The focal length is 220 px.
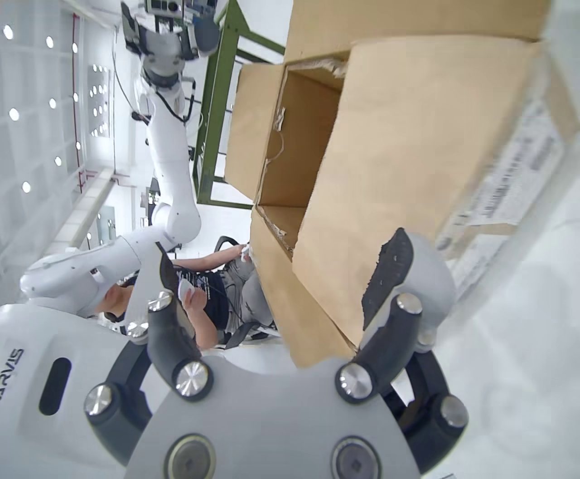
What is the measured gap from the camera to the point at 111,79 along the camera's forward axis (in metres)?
5.297

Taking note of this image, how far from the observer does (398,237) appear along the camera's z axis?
0.304 feet

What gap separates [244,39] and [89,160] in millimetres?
7351

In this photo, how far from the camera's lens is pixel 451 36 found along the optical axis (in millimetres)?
112

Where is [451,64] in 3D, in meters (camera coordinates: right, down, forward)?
(0.100, -0.097, 0.114)

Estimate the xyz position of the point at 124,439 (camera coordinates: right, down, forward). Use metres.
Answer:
(-0.041, 0.056, 0.051)

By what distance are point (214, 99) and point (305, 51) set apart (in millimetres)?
604

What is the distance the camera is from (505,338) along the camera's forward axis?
20.3cm

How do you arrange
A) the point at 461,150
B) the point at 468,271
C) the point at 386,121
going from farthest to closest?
the point at 468,271 > the point at 386,121 > the point at 461,150

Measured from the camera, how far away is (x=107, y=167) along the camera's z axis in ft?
19.564

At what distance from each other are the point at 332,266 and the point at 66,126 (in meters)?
7.975

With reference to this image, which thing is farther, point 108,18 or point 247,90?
point 108,18

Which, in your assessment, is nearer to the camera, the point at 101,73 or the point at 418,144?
the point at 418,144

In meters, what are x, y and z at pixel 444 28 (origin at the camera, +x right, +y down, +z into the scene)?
(0.100, -0.123, 0.116)

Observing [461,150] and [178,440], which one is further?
[461,150]

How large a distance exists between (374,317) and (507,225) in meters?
0.193

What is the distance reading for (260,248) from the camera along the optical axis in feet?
1.273

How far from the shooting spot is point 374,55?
0.503 feet

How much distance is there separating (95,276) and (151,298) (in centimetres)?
51.3

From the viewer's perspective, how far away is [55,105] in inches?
185.48

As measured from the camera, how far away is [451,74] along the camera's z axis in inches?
4.52

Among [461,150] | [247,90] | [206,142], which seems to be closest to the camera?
[461,150]

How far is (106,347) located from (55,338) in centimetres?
6.7
